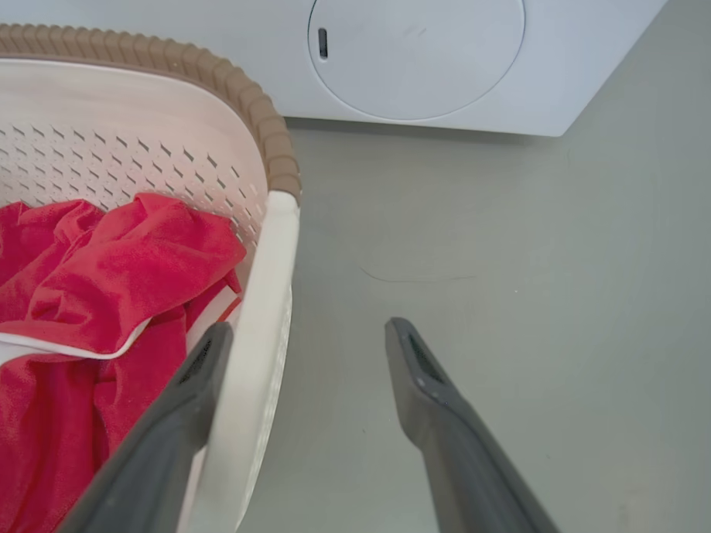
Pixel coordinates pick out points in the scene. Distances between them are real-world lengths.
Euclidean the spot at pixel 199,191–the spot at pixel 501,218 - 8 in
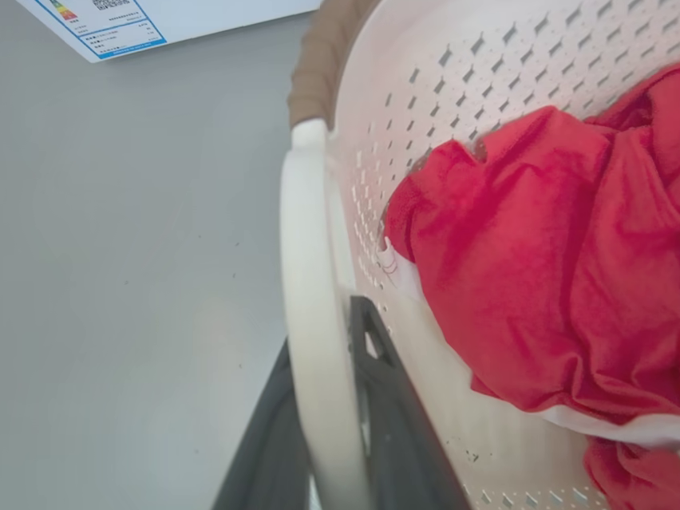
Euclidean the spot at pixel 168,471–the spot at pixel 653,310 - 10 in
